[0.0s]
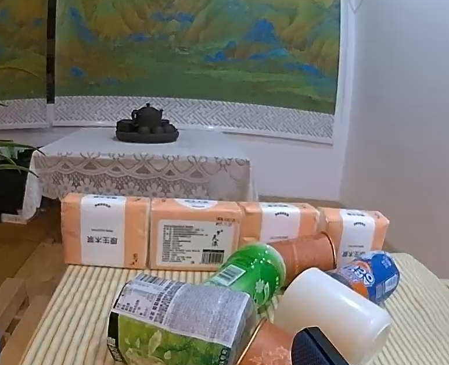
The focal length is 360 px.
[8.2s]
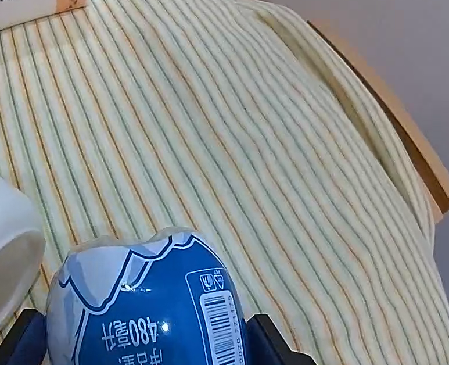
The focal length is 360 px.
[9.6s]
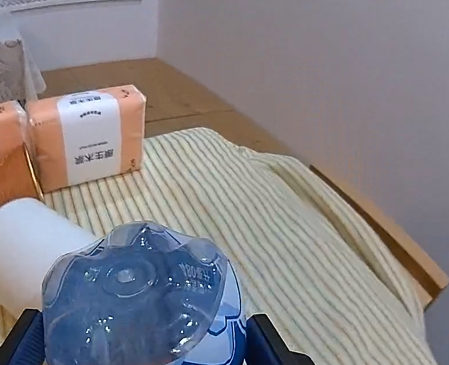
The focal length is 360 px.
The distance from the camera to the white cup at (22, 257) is 171 millimeters.
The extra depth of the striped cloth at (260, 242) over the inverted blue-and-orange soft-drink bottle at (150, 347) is 231 millimeters.
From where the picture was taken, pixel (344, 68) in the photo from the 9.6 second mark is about 881 millimeters away.
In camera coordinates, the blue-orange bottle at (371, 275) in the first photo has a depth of 371 millimeters.
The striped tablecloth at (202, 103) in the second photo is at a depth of 214 millimeters.
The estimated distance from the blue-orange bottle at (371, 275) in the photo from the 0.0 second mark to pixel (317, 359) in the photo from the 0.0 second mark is 312 millimeters.
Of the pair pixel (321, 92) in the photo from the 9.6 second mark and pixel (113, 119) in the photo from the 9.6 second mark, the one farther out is pixel (321, 92) in the photo from the 9.6 second mark.
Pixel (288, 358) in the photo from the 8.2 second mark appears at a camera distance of 90 millimeters.
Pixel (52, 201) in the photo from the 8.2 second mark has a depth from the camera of 156 millimeters.
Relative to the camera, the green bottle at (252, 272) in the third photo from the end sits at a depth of 351 millimeters.
